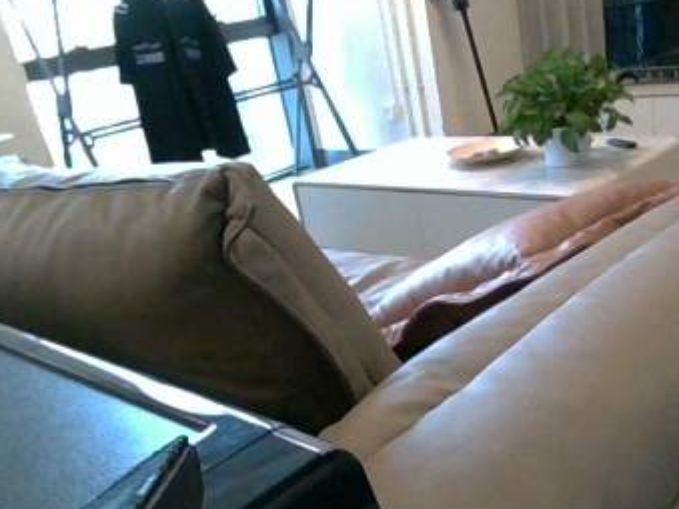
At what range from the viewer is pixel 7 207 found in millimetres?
858

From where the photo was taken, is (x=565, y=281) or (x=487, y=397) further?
(x=565, y=281)

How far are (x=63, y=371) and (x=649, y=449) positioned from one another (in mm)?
374

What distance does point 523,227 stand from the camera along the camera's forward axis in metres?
1.087

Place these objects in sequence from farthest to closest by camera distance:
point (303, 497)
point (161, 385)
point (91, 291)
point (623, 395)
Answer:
point (91, 291) > point (623, 395) > point (161, 385) > point (303, 497)

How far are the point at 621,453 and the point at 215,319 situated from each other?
34.6 cm

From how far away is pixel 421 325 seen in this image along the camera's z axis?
1.065m

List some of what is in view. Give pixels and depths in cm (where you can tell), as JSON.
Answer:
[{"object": "tan leather sofa", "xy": [599, 387], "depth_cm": 55.3}, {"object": "low white table", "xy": [441, 179]}]

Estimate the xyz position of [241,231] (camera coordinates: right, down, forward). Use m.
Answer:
(-0.074, -0.017, 0.638)

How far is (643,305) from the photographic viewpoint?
26.04 inches

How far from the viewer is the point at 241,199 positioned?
63.3 cm

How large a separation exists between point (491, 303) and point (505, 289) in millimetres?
30

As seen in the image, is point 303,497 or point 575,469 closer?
point 303,497

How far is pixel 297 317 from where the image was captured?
0.682 metres

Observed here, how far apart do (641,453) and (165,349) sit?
40.6cm

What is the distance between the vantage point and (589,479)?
1.583 feet

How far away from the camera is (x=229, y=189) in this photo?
2.073 feet

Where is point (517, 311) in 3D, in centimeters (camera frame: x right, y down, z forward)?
(16.8, 5.4, 74.0)
